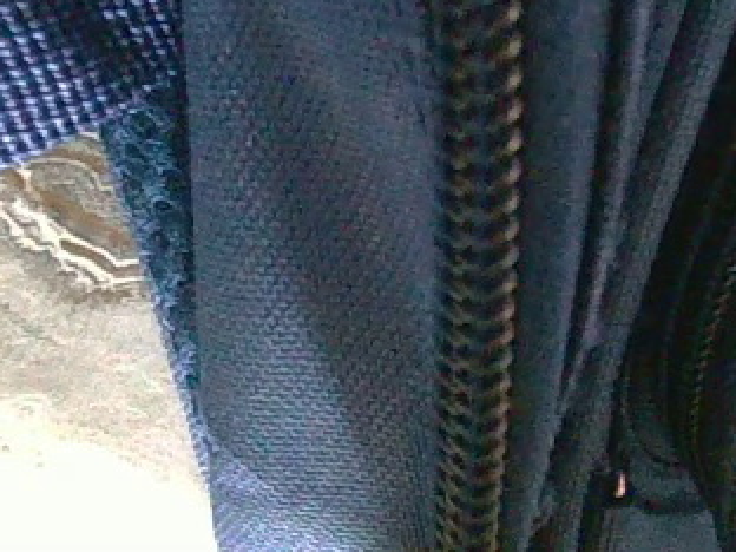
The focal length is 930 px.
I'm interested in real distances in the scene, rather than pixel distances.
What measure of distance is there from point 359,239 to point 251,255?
1.2 centimetres

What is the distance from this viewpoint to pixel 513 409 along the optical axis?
0.068 m

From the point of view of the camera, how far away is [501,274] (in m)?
0.063

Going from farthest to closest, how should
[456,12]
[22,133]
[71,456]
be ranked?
1. [71,456]
2. [22,133]
3. [456,12]

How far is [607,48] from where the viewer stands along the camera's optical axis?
0.196 feet

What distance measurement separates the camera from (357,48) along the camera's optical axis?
0.226 feet

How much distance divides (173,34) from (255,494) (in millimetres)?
51

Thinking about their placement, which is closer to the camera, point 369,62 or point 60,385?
point 369,62

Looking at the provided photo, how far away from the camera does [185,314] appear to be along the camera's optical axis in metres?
0.099

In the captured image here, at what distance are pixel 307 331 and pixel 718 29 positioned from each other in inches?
1.77

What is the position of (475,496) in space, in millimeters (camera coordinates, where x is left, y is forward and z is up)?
(-8, 71, -17)

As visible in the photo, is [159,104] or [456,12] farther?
[159,104]

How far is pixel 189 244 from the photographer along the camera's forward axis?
9.3cm

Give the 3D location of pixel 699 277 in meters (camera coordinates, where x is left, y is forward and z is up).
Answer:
(-0.037, 0.102, 0.000)

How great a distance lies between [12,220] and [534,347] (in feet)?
0.176

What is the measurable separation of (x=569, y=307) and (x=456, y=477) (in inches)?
0.63

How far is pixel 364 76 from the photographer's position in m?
0.070

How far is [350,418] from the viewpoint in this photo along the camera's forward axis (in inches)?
3.58

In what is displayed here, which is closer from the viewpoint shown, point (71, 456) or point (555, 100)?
point (555, 100)

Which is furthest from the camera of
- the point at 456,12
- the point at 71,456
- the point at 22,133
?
the point at 71,456

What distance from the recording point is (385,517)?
96 millimetres

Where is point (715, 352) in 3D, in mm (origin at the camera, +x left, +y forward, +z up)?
(-40, 103, -9)
